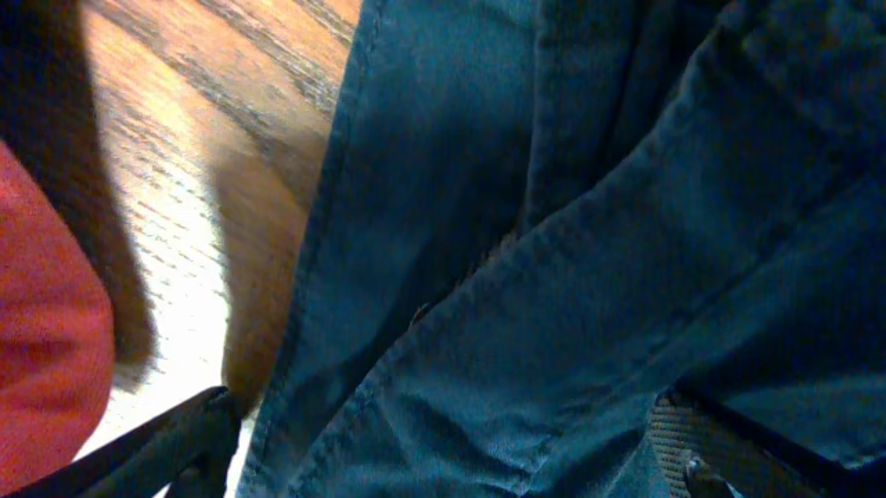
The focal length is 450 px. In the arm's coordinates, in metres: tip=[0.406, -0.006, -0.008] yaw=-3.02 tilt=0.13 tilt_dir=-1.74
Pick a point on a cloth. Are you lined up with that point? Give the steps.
Cloth: pixel (647, 136)
Spot straight below the gripper: (441, 408)
Offset right in the picture ≈ 0.034 m
Offset up in the picture ≈ 0.057 m
Picture right, in the arm's axes = (cos(yaw), sin(yaw)) = (cos(-3.02), sin(-3.02)) = (-0.993, -0.121)
Picture up, in the arm's axes = (-sin(yaw), cos(yaw)) = (0.121, -0.993)
Move = offset right × picture right + offset up × picture up = 0.034 × (-0.993, -0.121) + 0.057 × (0.121, -0.993) = (-0.027, -0.061) m
Target = tip + move = (0.406, -0.006) + (-0.027, -0.061) = (0.379, -0.067) m
Length of the move = √((-0.027)² + (-0.061)²) = 0.067 m
Lined up (within 0.02 m)? 0.067 ≥ 0.02, so no
